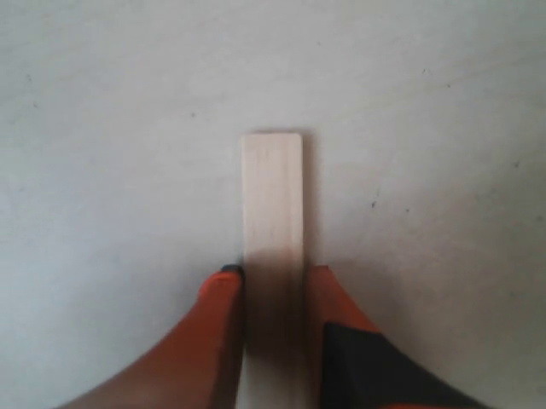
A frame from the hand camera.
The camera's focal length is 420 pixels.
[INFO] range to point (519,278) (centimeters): 12.4
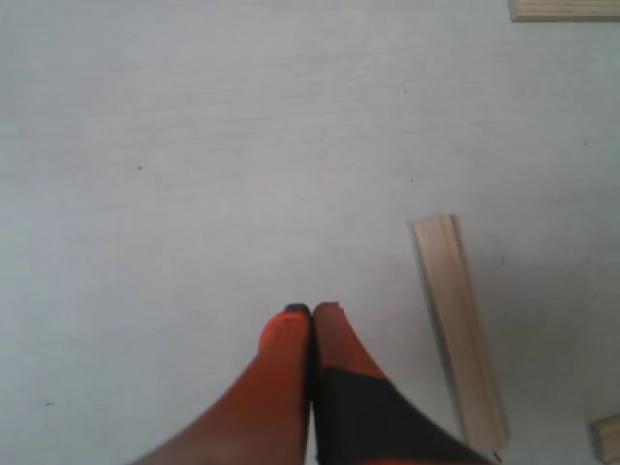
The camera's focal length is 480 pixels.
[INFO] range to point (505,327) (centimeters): 23.4
